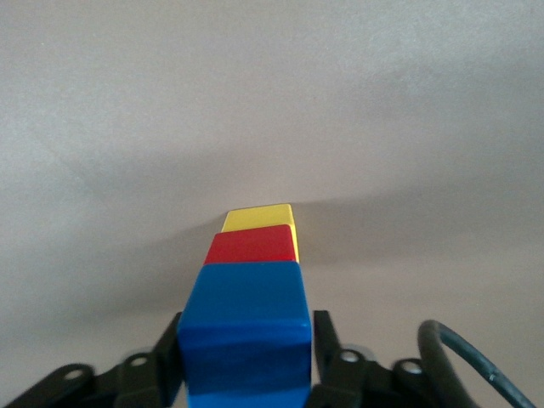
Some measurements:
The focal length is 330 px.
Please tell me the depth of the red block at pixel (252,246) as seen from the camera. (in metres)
I'd estimate 0.184 m.

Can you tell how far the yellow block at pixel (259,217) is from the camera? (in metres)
It's 0.236 m away.

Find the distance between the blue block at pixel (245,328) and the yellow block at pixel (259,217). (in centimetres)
Looks like 12.2 cm.

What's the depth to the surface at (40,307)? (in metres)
Depth: 0.285 m.

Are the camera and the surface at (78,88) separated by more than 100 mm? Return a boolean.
True

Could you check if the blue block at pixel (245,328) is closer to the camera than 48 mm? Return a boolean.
False

